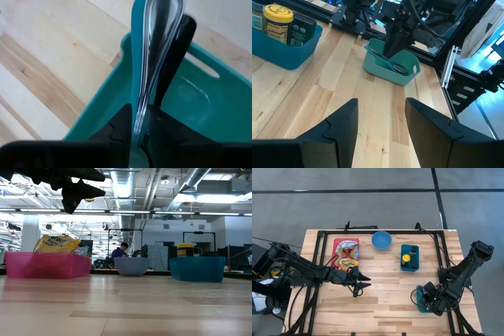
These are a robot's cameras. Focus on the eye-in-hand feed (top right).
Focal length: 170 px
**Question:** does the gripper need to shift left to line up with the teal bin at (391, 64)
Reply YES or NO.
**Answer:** NO

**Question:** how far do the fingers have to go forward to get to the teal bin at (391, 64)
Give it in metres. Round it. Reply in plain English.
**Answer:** Along where the gripper points, the separation between its tips and the teal bin at (391, 64) is 0.36 metres.

